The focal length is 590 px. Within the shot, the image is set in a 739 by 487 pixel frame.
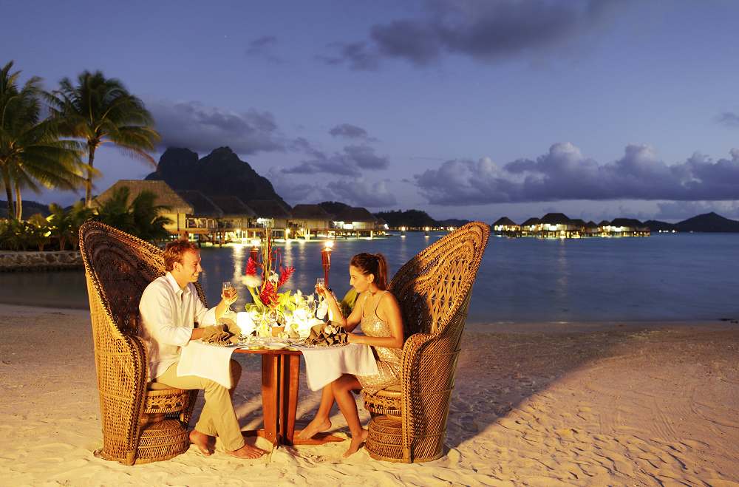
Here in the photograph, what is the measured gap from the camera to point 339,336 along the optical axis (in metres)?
3.07

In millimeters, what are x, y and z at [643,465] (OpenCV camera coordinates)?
(1509, 1221, 3227)

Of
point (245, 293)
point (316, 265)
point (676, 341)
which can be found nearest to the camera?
point (676, 341)

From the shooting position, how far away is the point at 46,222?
22766 mm

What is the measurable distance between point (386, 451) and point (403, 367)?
51 cm

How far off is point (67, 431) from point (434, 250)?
8.26ft

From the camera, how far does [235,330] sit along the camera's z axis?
3.19 meters

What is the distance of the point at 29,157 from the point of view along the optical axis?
21.2 meters

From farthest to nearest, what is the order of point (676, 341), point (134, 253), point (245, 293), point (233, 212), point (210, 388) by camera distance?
point (233, 212)
point (245, 293)
point (676, 341)
point (134, 253)
point (210, 388)

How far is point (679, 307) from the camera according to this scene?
1650 centimetres

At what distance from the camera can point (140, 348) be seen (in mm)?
2975

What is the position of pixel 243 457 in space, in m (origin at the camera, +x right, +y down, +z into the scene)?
(-0.68, 1.16, 3.17)

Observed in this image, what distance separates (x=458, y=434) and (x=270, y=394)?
1222mm

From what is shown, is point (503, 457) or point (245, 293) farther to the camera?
point (245, 293)

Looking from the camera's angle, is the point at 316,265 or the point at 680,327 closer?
the point at 680,327

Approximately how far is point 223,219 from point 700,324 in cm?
4561

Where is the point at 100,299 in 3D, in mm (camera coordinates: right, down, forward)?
(-1389, 290, 3020)

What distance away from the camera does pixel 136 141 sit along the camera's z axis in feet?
86.6

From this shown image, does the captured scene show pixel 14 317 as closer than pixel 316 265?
Yes

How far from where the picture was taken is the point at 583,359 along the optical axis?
6.39 metres

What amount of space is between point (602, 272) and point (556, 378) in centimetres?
2665

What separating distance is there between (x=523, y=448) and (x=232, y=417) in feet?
5.56

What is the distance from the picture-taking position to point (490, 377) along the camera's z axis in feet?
17.7
